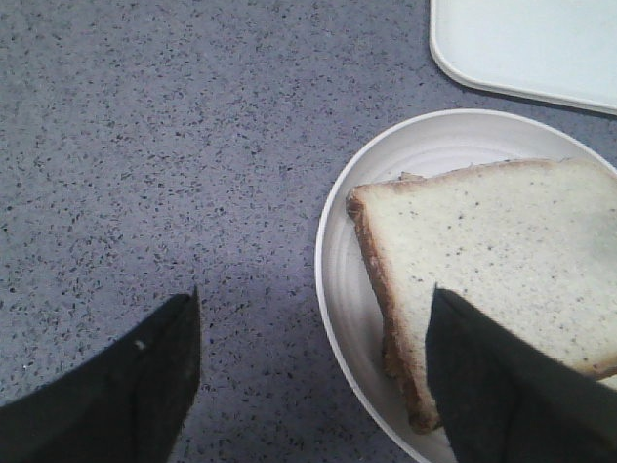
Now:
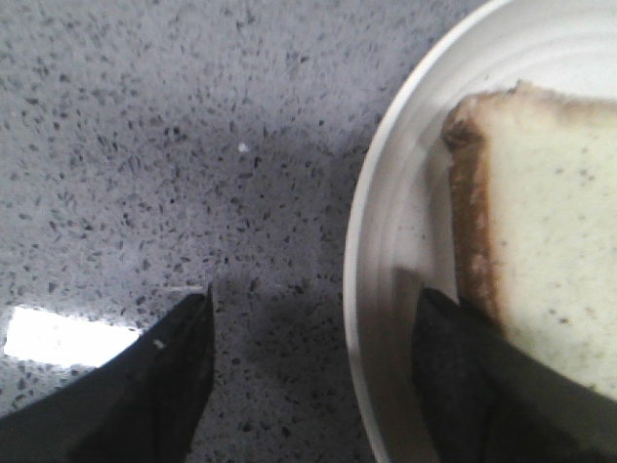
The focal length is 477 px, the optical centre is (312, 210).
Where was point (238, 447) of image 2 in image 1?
[263, 384]
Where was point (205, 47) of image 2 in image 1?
[235, 167]
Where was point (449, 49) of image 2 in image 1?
[362, 158]
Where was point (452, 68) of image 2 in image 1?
[367, 168]
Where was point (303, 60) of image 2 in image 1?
[288, 170]
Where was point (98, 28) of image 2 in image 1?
[178, 161]
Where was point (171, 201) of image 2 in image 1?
[219, 247]
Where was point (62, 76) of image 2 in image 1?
[160, 186]
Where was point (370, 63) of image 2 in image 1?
[326, 170]
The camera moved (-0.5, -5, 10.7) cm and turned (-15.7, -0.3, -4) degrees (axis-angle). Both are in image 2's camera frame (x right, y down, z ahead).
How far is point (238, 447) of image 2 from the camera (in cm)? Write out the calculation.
Same point in image 1: (263, 384)
Lens distortion: small
Corrected for the turn = (263, 384) rotated by (15.7, 0.3, 4) degrees = (261, 243)
Parallax in y = 243 − 447 = -204 px
Pixels from centre = 243 − 210 = 33 px
Depth = (focal length × move down − pixels from centre × move ahead) ÷ parallax = (477 × (-5) − 33 × 10.7) ÷ (-204) = (-2385 − 353.1) ÷ (-204) = -2738.1 ÷ (-204) = 13.4 cm
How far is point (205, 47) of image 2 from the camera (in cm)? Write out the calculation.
Same point in image 1: (235, 167)
Lens distortion: small
Corrected for the turn = (235, 167) rotated by (15.7, 0.3, 4) degrees = (241, 23)
Parallax in x = 241 − 205 = 36 px
Pixels from centre = 241 − 312 = -71 px
Depth = (focal length × move right − pixels from centre × move ahead) ÷ parallax = (477 × (-0.5) − (-71) × 10.7) ÷ 36 = (-238.5 − (-759.7)) ÷ 36 = 521.2 ÷ 36 = 14.5 cm
